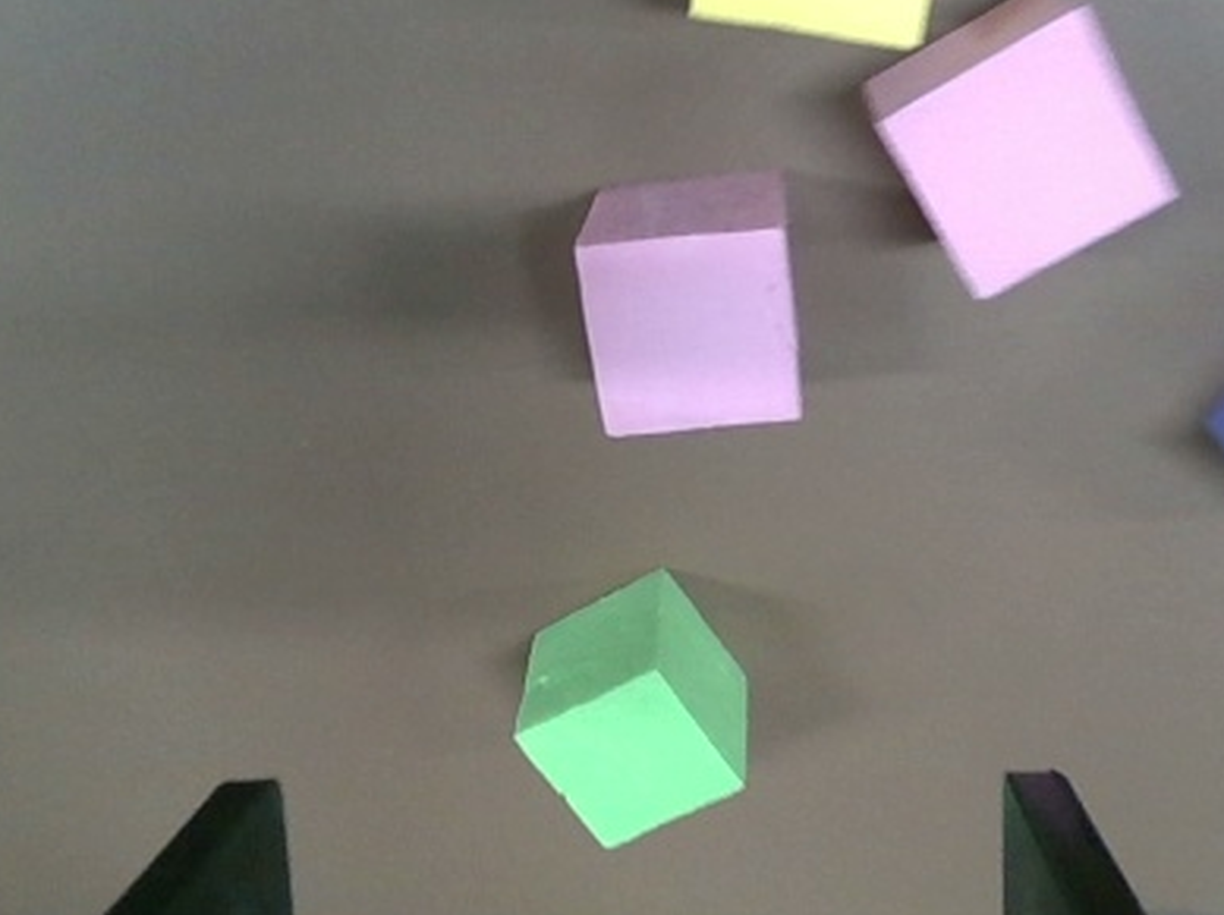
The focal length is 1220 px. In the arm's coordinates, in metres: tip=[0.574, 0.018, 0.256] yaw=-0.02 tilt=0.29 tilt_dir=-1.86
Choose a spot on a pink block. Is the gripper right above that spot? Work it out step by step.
Pink block: pixel (1011, 127)
Going straight down, the gripper lands at: (736, 285)
Gap right in the picture ≈ 0.074 m
Gap up in the picture ≈ 0.046 m
Picture right, in the arm's axes = (cos(yaw), sin(yaw)) = (cos(-0.02), sin(-0.02)) = (1.000, -0.020)
Picture up, in the arm's axes = (-sin(yaw), cos(yaw)) = (0.020, 1.000)
Move = gap right × picture right + gap up × picture up = 0.074 × (1.000, -0.020) + 0.046 × (0.020, 1.000) = (0.075, 0.045) m
Goal = tip + move = (0.574, 0.018) + (0.075, 0.045) = (0.649, 0.063) m
Distance to move = √(0.075² + 0.045²) = 0.087 m
Lined up (within 0.02 m)? 0.087 ≥ 0.02, so no
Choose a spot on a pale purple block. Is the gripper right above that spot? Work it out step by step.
Pale purple block: pixel (681, 265)
Going straight down, the gripper lands at: (736, 285)
Gap right in the picture ≈ -0.016 m
Gap up in the picture ≈ 0.006 m
Picture right, in the arm's axes = (cos(yaw), sin(yaw)) = (cos(-0.02), sin(-0.02)) = (1.000, -0.020)
Picture up, in the arm's axes = (-sin(yaw), cos(yaw)) = (0.020, 1.000)
Move = gap right × picture right + gap up × picture up = -0.016 × (1.000, -0.020) + 0.006 × (0.020, 1.000) = (-0.016, 0.006) m
Goal = tip + move = (0.574, 0.018) + (-0.016, 0.006) = (0.558, 0.024) m
Distance to move = √((-0.016)² + 0.006²) = 0.017 m
Lined up (within 0.02 m)? 0.017 < 0.02, so yes
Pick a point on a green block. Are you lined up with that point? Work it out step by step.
Green block: pixel (634, 721)
Going straight down, the gripper lands at: (736, 285)
Gap right in the picture ≈ -0.037 m
Gap up in the picture ≈ -0.159 m
Picture right, in the arm's axes = (cos(yaw), sin(yaw)) = (cos(-0.02), sin(-0.02)) = (1.000, -0.020)
Picture up, in the arm's axes = (-sin(yaw), cos(yaw)) = (0.020, 1.000)
Move = gap right × picture right + gap up × picture up = -0.037 × (1.000, -0.020) + (-0.159) × (0.020, 1.000) = (-0.040, -0.158) m
Goal = tip + move = (0.574, 0.018) + (-0.040, -0.158) = (0.534, -0.140) m
Distance to move = √((-0.040)² + (-0.158)²) = 0.163 m
Lined up (within 0.02 m)? 0.163 ≥ 0.02, so no
